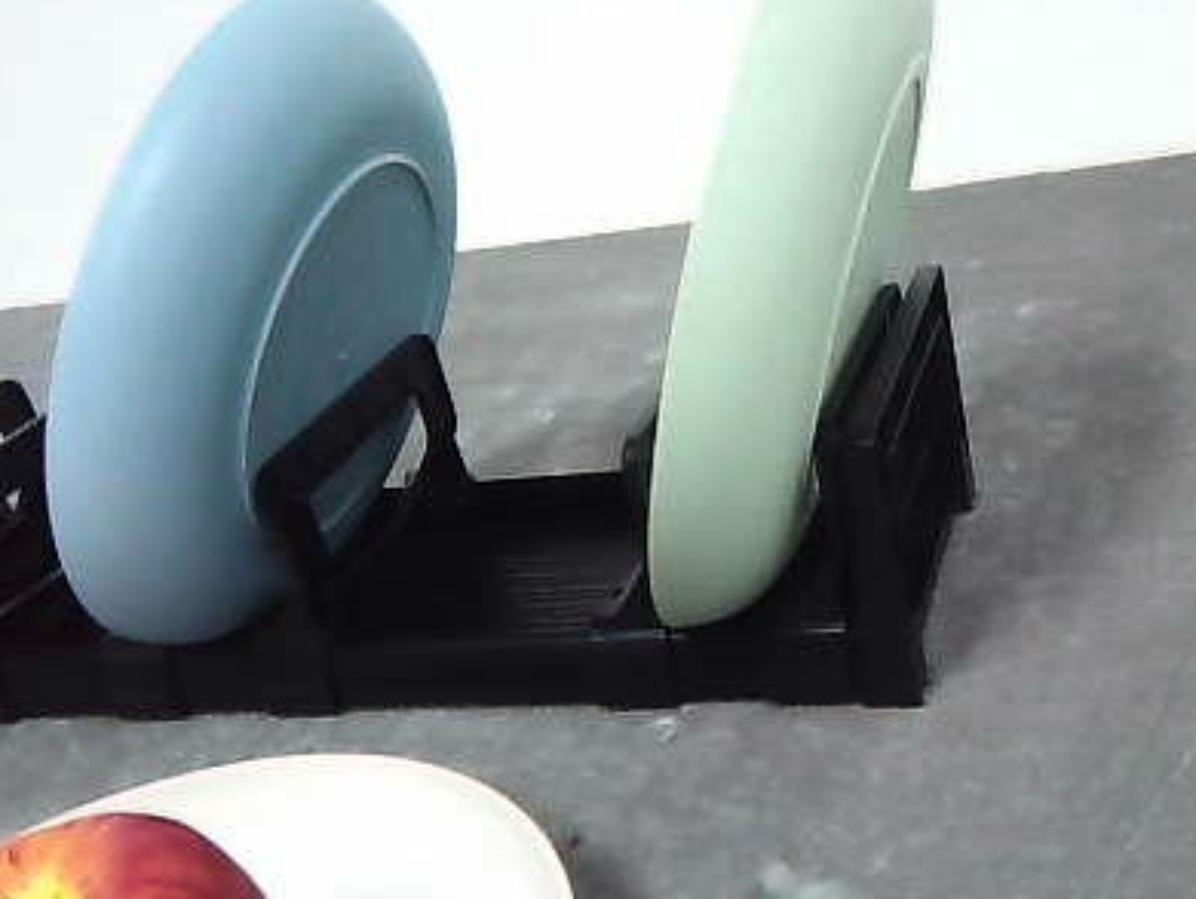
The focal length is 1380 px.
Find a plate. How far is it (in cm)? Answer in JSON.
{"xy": [274, 231], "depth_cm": 34.2}
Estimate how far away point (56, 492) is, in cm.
33.4
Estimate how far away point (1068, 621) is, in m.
0.383
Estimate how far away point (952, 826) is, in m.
0.323
